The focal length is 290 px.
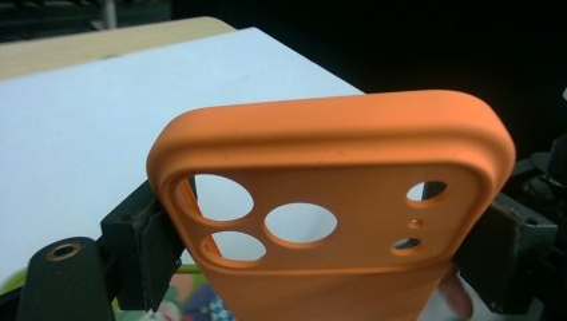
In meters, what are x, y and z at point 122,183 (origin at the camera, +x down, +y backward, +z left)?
(0.019, -0.224, 0.124)

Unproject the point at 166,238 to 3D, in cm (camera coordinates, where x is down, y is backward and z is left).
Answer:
(2.1, -7.6, 3.0)

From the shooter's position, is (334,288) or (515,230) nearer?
(515,230)

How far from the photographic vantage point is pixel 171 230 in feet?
0.255

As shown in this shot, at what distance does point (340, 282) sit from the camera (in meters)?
0.086

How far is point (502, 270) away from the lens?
0.064 m

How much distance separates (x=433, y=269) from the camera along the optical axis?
8.0 cm

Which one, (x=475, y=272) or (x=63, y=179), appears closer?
(x=475, y=272)

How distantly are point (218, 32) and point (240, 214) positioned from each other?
0.398 m

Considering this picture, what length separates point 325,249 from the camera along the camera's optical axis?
0.075 metres

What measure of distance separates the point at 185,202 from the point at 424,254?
6.2 centimetres

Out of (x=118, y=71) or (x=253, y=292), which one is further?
(x=118, y=71)

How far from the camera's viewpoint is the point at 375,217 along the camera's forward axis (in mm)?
65

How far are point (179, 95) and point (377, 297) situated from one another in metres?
0.294

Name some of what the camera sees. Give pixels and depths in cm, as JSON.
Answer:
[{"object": "orange phone case", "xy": [321, 166], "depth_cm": 5.4}]

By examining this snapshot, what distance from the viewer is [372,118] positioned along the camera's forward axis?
0.054 metres

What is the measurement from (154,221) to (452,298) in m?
0.252

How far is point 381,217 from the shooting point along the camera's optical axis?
65 millimetres
